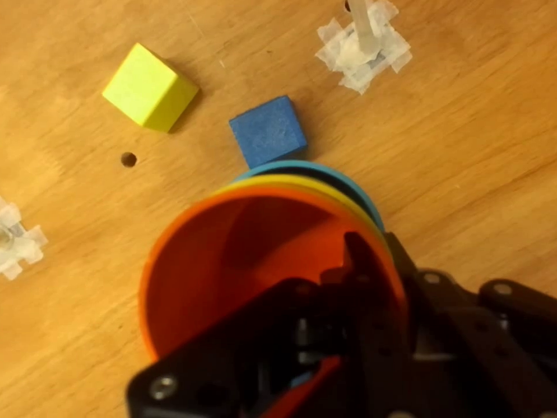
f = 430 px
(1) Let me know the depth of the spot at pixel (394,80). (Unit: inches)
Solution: Approximately 9.4 in
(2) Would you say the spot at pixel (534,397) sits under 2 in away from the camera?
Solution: Nope
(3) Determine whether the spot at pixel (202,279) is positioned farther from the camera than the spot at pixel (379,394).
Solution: Yep
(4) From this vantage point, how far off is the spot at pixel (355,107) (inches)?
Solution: Approximately 9.6 in
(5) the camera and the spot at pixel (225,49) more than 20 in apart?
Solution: Nope
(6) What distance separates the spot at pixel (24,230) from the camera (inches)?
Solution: Approximately 11.0 in
